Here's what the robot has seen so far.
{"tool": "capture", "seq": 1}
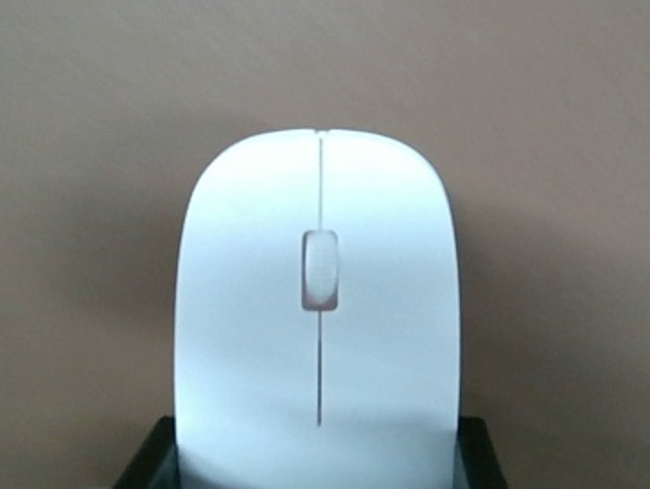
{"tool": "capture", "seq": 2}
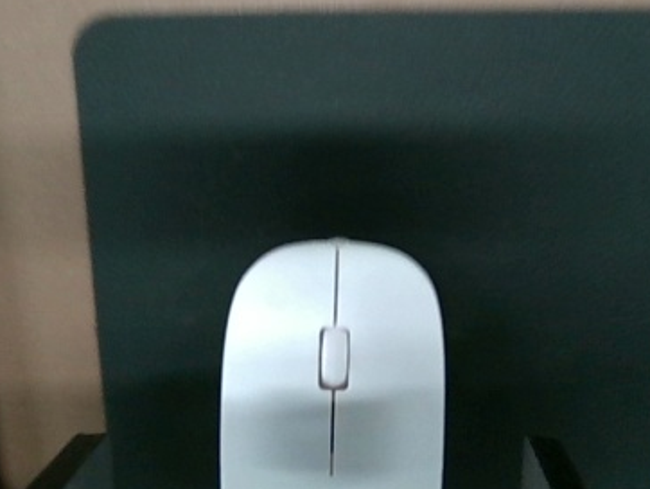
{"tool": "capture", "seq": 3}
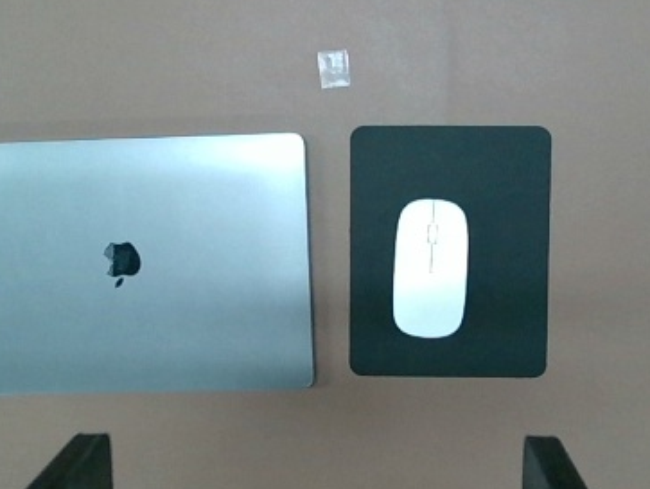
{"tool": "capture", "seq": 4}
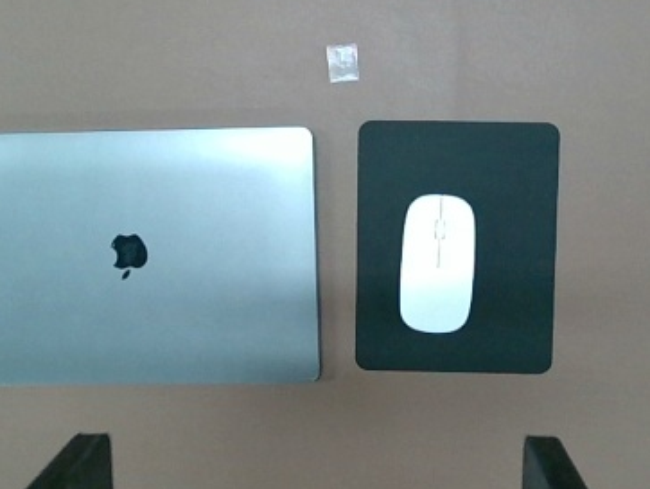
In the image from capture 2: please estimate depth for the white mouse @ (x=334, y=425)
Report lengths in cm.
19.7 cm
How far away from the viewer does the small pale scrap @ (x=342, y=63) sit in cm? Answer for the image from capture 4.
55.7 cm
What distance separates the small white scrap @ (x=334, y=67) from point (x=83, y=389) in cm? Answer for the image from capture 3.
34.5 cm
